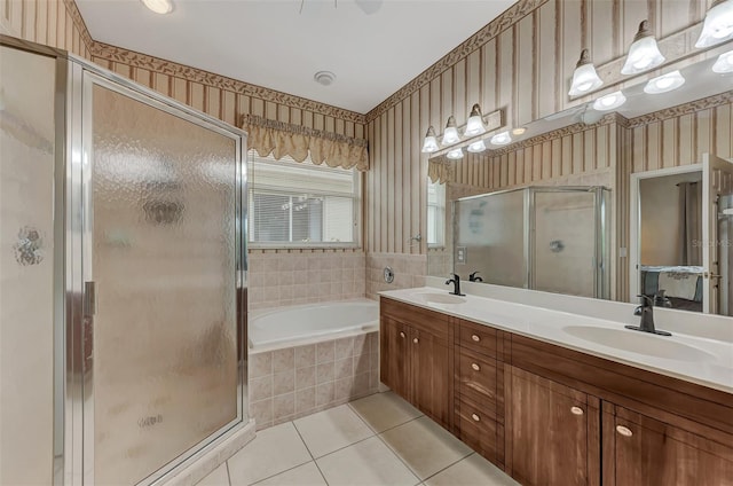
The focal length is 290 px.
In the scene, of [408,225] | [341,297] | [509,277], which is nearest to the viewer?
[509,277]

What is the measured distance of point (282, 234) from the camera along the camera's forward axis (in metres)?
2.90

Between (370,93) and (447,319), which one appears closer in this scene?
(447,319)

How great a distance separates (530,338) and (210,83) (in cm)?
304

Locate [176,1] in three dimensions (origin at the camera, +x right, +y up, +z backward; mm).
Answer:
(-1140, 1450, -1722)

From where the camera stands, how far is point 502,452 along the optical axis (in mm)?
1321

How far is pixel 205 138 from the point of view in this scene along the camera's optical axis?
5.30 feet

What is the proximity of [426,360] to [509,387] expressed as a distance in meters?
0.56

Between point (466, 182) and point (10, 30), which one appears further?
point (466, 182)

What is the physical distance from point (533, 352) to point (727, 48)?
4.53 ft

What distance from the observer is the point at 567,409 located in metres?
1.09

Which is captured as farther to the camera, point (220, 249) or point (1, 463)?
point (220, 249)

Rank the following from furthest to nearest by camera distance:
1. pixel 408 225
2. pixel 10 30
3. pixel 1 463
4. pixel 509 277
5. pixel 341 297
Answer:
pixel 341 297
pixel 408 225
pixel 509 277
pixel 10 30
pixel 1 463

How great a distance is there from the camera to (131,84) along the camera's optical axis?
123cm

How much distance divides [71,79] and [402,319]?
1976 mm

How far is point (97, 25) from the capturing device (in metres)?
1.93

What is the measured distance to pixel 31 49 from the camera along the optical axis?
0.97 metres

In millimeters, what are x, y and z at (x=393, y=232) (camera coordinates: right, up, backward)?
(270, 109, -2877)

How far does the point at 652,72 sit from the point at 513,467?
186cm

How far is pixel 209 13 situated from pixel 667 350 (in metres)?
2.96

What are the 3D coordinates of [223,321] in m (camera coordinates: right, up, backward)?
(-0.86, -0.47, -1.73)

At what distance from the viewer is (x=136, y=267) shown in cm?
129

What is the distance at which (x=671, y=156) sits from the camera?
1228 millimetres
